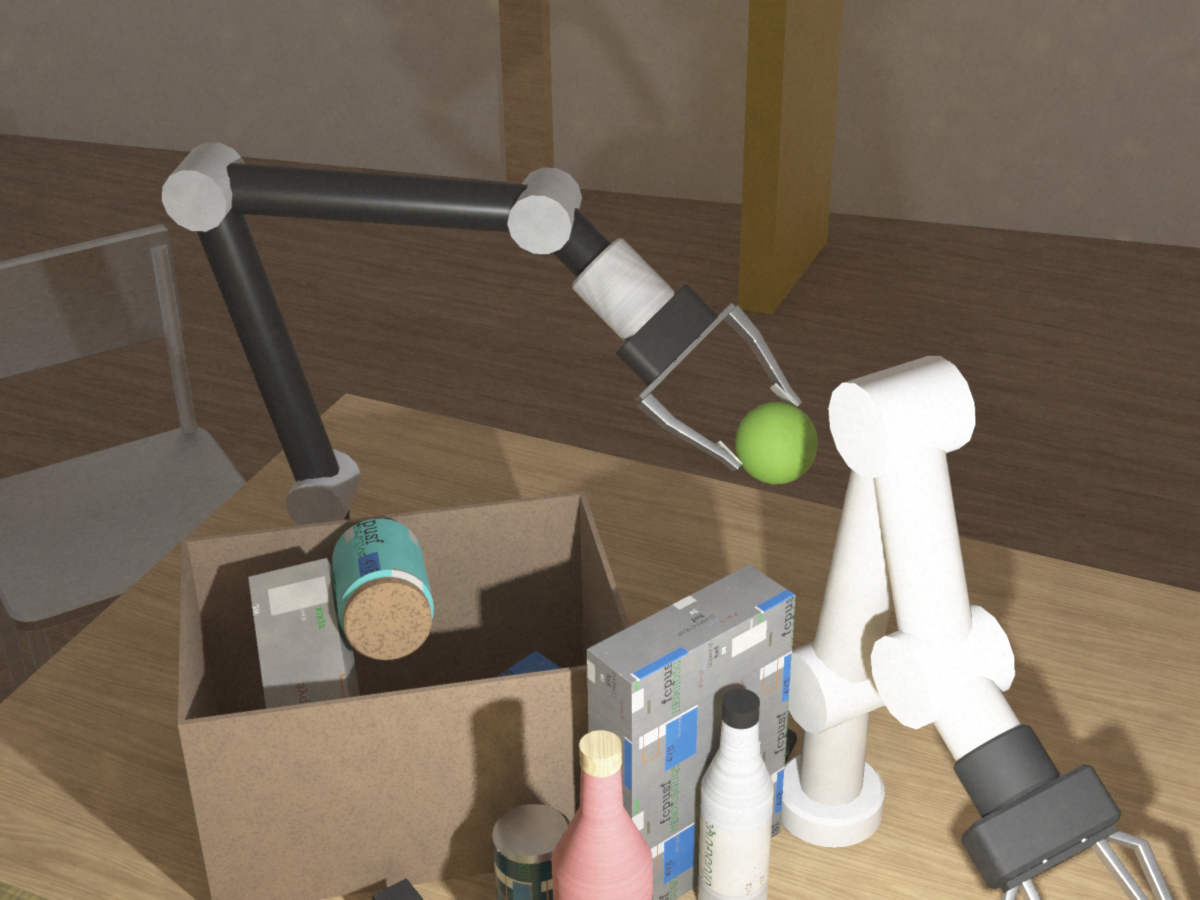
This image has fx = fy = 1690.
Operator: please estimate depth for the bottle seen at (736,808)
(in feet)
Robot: 4.5
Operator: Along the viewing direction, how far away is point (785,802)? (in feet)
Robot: 5.0
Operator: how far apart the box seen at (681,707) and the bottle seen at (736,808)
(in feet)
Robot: 0.3
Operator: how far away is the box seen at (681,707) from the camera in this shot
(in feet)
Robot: 4.5
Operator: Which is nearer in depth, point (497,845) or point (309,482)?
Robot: point (497,845)
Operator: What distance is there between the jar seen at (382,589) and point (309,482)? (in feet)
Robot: 1.0
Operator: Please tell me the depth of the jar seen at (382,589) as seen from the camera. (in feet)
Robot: 4.8
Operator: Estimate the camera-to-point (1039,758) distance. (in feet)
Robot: 4.1
